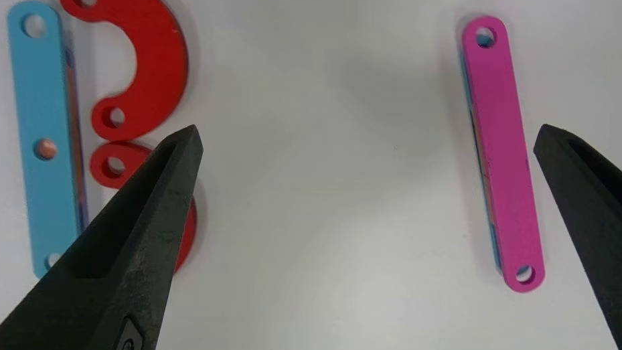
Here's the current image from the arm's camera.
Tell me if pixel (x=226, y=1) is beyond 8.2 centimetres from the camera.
Yes
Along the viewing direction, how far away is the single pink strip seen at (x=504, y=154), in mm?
192 millimetres
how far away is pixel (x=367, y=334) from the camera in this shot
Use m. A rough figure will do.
0.22 metres
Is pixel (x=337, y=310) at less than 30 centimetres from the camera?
Yes
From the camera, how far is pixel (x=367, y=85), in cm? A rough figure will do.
20 centimetres
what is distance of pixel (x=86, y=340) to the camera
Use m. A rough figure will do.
0.07 metres
